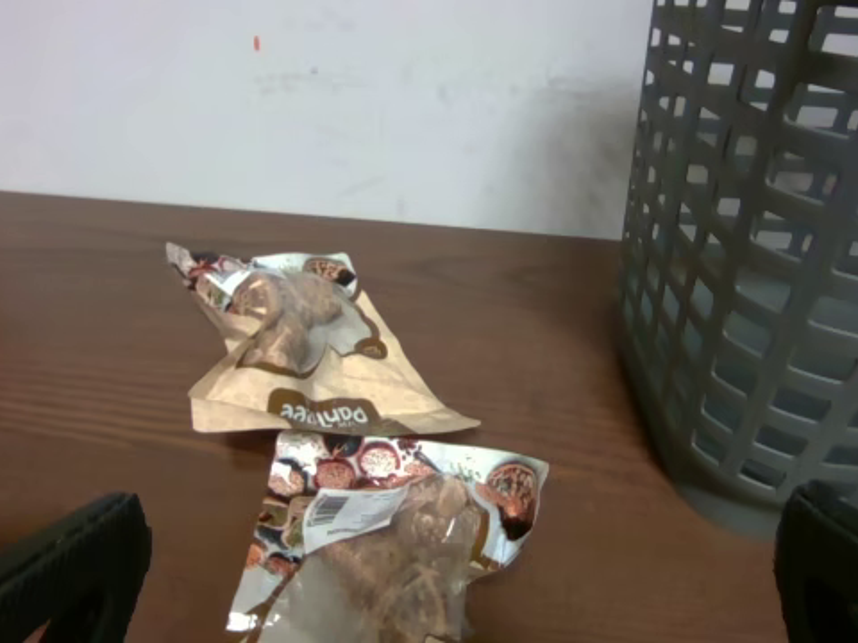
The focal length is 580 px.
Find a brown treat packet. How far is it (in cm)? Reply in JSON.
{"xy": [401, 515], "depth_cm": 24.8}
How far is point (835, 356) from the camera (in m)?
0.223
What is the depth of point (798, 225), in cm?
21.9
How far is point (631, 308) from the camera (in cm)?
39.5
